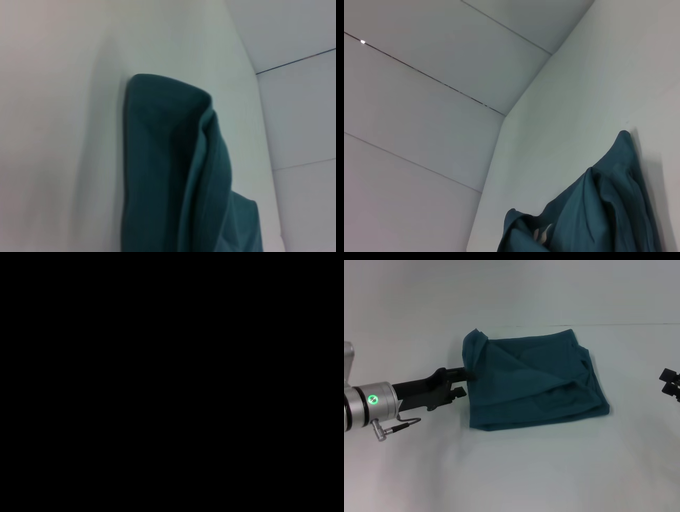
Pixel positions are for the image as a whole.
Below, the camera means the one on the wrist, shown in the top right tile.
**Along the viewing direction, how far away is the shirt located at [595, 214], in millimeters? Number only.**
343

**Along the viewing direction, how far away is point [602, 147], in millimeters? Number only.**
502

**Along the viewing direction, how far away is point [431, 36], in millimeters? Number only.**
1117

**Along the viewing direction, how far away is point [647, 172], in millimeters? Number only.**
379

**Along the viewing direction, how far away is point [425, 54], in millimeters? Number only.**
1177

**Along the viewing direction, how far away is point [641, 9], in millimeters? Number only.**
605

